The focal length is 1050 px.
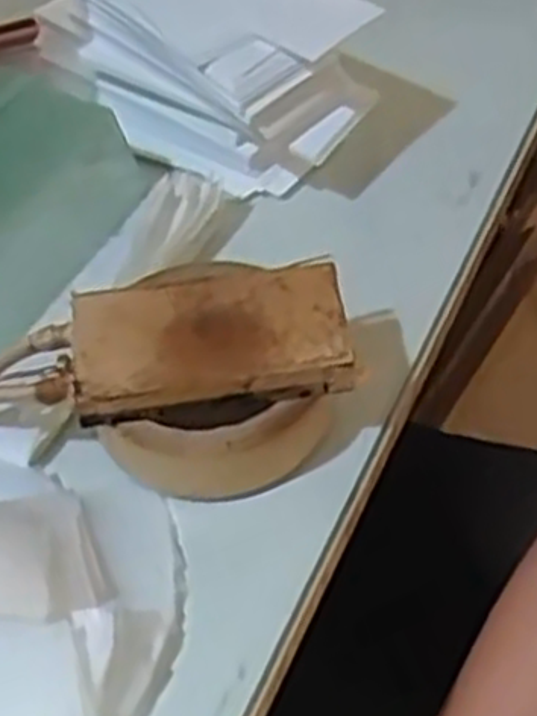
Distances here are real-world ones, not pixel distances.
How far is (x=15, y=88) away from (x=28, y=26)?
4.41 inches

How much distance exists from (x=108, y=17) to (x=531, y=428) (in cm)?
69.1

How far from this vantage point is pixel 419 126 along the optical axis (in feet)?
1.726

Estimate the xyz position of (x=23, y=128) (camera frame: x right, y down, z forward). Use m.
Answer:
(-0.110, -0.104, 0.478)

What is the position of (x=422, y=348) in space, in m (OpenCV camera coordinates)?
(0.064, -0.004, 0.434)

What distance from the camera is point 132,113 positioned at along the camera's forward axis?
0.521 m

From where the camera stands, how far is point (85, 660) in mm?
331

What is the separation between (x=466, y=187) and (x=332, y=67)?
88 mm

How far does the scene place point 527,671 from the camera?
45.7 centimetres

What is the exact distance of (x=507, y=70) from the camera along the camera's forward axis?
541 mm

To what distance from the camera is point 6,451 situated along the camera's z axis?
0.408 metres

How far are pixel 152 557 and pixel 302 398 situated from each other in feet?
0.257

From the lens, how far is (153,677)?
349mm

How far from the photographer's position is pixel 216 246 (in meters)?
0.478

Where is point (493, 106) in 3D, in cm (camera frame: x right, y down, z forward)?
(11.4, -12.7, 52.4)

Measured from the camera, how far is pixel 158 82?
0.505 m
